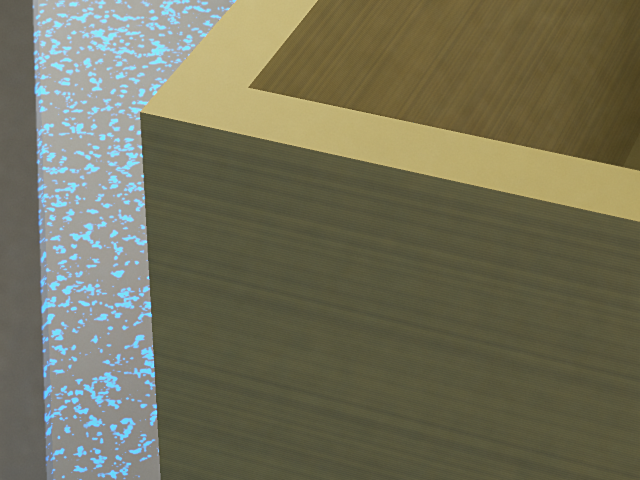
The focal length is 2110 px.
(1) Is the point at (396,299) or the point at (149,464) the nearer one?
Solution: the point at (396,299)
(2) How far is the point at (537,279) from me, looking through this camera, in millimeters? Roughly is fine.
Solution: 344 mm
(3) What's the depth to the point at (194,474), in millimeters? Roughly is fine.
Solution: 400 mm
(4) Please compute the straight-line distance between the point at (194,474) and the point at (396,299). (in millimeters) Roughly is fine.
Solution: 66 mm
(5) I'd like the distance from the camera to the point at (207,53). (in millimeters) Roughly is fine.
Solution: 371 mm
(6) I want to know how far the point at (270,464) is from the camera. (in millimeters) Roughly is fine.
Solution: 391 mm
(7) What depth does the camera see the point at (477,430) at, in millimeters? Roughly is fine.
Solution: 367 mm
